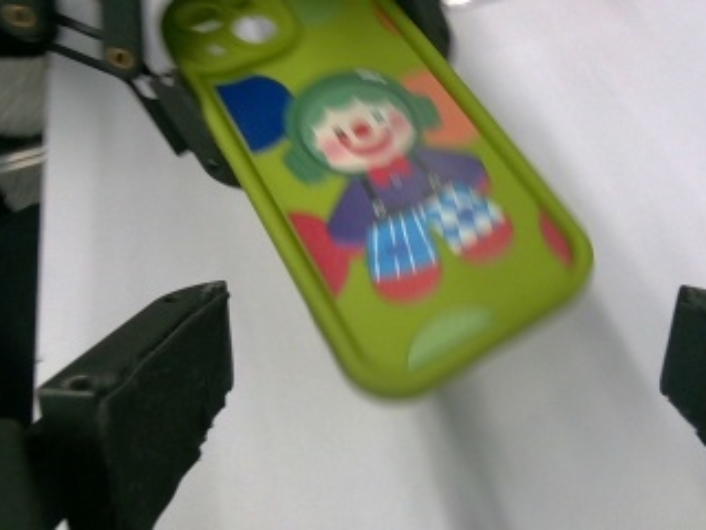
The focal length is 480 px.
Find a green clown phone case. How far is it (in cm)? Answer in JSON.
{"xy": [429, 239], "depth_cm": 12.7}
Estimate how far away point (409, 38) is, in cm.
15.4
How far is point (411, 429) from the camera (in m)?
0.186
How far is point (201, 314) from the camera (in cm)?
7.9
